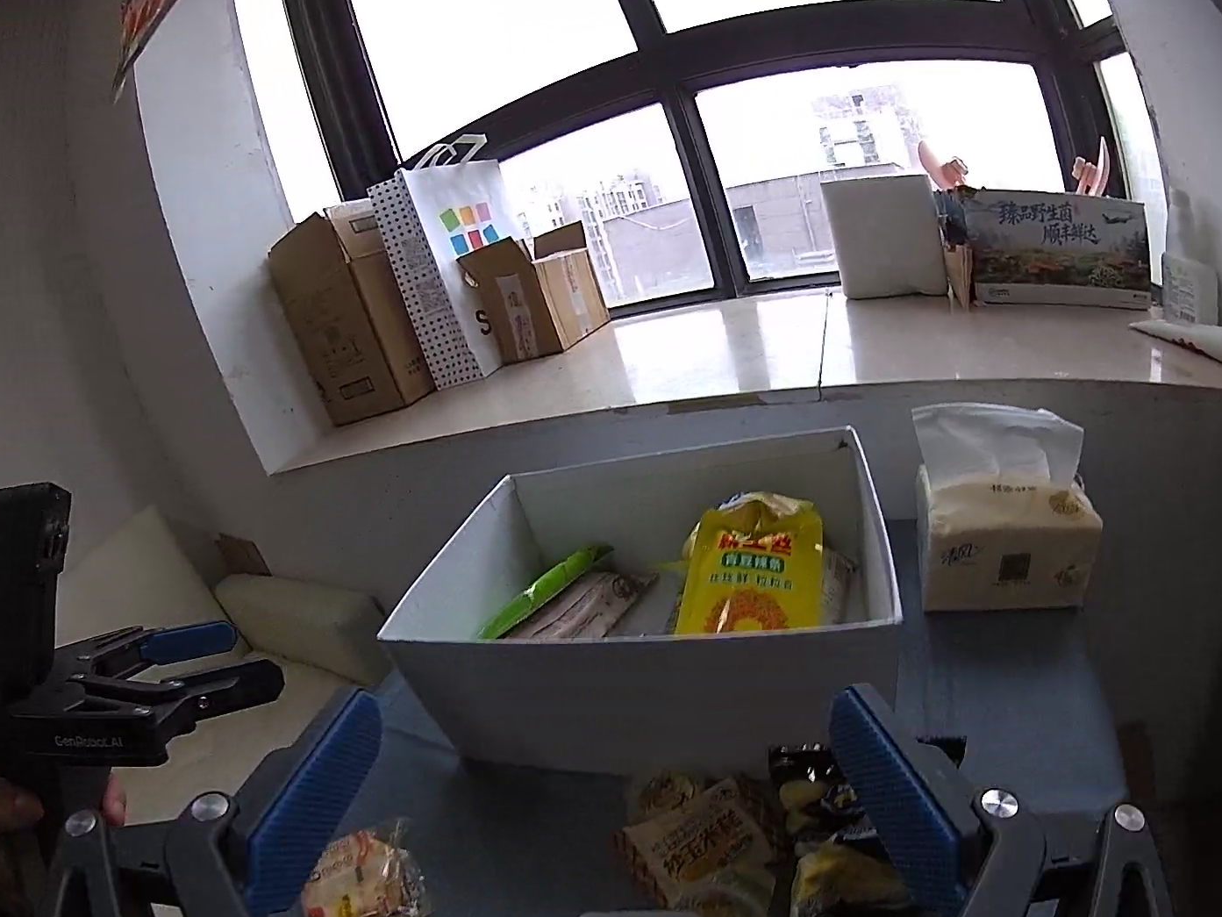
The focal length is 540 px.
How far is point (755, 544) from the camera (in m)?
0.308
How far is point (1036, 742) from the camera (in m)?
0.220
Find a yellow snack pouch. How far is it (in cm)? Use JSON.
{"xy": [753, 551], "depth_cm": 30.5}
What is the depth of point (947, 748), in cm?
21.4
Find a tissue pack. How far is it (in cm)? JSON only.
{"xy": [1006, 519], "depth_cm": 27.9}
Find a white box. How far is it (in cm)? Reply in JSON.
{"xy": [626, 705], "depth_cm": 26.7}
